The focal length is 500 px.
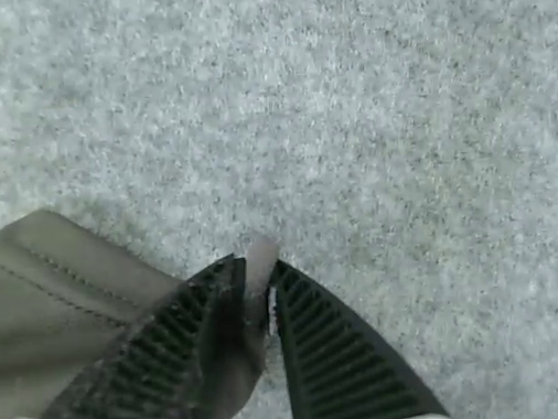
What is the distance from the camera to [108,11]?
139 millimetres

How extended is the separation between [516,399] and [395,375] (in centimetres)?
9.7

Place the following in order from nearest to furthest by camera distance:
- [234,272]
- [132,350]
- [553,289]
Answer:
[132,350] → [234,272] → [553,289]

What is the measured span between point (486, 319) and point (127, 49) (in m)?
0.138

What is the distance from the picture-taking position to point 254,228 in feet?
0.482

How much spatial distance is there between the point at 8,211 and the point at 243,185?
0.207ft

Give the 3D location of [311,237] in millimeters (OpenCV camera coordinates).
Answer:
(10, 9, 151)

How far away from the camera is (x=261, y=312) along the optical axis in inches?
5.32

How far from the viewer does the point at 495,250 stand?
0.167 m

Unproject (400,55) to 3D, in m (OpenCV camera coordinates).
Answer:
(0.039, -0.049, 0.162)

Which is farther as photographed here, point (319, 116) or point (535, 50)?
point (535, 50)

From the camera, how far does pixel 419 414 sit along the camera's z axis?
84 millimetres

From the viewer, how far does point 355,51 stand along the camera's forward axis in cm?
15.8

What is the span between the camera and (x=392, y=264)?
157 millimetres

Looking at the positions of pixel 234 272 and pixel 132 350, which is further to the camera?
pixel 234 272

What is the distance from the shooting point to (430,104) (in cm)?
16.4

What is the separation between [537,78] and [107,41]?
140 millimetres

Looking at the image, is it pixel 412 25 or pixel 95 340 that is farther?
pixel 412 25

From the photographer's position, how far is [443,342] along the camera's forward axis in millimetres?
160

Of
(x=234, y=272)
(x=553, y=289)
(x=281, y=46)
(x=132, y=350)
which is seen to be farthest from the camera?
(x=553, y=289)

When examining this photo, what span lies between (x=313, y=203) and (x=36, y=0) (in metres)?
0.095

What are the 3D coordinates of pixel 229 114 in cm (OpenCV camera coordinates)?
(-1.4, -2.8, 14.7)

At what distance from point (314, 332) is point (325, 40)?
9.2 cm
